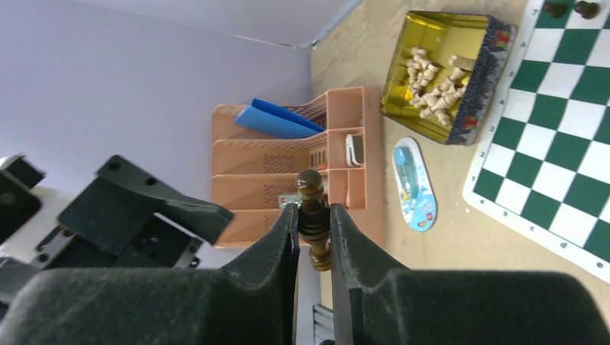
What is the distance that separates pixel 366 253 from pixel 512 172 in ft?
1.360

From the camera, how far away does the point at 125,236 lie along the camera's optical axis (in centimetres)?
24.3

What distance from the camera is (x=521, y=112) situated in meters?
0.408

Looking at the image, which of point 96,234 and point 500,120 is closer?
point 96,234

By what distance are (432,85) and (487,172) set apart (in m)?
0.177

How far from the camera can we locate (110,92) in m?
0.776

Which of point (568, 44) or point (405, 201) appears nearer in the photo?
point (568, 44)

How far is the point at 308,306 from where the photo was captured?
0.911 metres

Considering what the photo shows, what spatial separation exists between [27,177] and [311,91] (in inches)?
31.52

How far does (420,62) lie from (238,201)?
0.530 metres

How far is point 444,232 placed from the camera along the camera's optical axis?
1.691ft

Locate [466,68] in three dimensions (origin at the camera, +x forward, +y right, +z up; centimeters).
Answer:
(46.5, 23.0, 14.8)

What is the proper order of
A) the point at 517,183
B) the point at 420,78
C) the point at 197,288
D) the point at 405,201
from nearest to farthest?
the point at 197,288
the point at 517,183
the point at 420,78
the point at 405,201

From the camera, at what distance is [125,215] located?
0.810 ft

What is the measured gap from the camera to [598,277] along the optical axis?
33.0 cm

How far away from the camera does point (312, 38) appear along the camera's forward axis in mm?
944

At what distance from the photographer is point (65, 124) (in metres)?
0.732

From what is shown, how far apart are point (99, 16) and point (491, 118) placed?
0.856 m

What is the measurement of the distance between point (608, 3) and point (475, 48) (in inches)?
6.24

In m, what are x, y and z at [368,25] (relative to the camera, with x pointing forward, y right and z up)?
(0.714, 0.137, 0.315)

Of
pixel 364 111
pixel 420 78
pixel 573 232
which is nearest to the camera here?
pixel 573 232

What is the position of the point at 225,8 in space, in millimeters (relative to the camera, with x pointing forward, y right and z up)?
(811, -191, 393)

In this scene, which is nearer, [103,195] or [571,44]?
[103,195]
